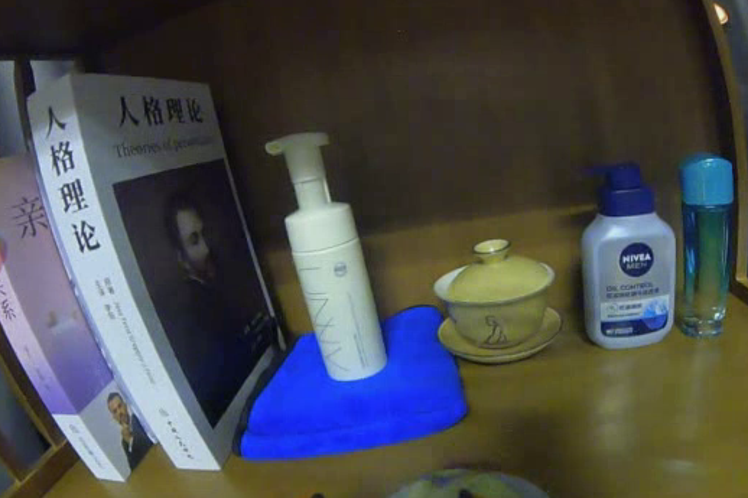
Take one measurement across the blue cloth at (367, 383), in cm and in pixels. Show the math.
Real size ≈ 13.0 cm
Opposite edges: (249, 415), (454, 361)
Size in pixels = √((454 − 249)² + (415 − 361)²) = 212 px
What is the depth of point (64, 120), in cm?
17.0
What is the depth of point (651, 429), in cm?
22.1
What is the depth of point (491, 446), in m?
0.240
